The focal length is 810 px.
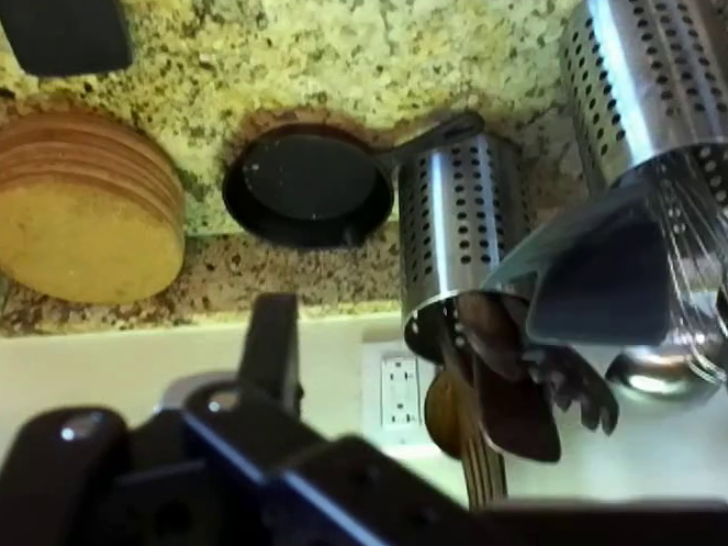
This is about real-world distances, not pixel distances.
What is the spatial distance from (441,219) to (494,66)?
133 mm

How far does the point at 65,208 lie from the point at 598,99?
44.0 centimetres

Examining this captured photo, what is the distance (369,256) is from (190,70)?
0.25m

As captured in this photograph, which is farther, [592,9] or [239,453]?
[592,9]

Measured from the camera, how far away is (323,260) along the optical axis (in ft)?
2.62

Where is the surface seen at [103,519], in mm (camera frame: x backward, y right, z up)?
(-103, -33, -31)

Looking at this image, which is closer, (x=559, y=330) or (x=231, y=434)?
(x=231, y=434)

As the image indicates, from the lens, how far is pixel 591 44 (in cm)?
58.5

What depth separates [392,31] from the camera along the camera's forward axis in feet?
2.08

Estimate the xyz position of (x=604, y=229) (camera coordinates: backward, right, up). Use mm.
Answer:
(-486, 145, 27)

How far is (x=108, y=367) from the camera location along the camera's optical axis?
2.564ft

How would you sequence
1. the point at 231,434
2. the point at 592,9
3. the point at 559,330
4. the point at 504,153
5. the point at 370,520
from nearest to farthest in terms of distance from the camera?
the point at 370,520 → the point at 231,434 → the point at 559,330 → the point at 592,9 → the point at 504,153

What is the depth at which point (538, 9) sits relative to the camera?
0.61 m

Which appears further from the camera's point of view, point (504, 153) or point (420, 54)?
point (504, 153)

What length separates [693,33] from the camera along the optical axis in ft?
1.78

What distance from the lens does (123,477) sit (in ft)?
0.35

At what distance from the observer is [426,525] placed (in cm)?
8.5

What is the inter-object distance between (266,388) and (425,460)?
0.57 metres

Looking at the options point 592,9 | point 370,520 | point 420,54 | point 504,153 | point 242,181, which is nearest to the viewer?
point 370,520

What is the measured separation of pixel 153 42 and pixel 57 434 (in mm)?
591

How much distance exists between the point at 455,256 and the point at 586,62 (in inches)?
6.91

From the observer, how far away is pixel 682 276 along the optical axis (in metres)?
0.56

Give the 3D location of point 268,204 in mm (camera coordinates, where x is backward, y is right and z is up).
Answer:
(-792, -94, 67)
